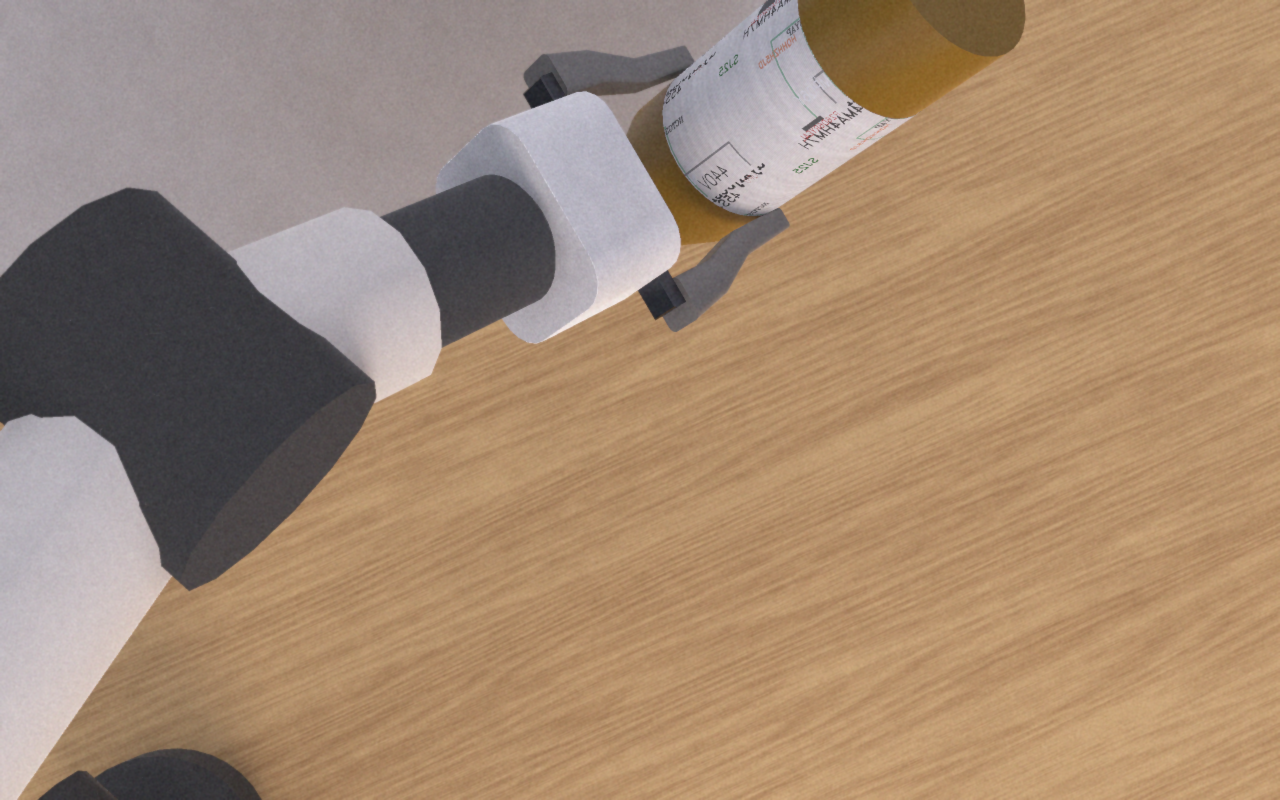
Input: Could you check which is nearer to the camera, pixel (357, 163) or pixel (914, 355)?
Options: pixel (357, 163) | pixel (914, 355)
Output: pixel (914, 355)
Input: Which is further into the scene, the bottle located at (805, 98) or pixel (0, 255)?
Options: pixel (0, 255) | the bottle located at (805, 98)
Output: pixel (0, 255)
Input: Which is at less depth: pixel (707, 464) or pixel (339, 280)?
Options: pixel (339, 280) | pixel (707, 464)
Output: pixel (339, 280)
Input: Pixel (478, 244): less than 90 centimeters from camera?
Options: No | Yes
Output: Yes
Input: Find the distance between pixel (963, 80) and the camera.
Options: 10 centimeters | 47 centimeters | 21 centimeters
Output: 47 centimeters
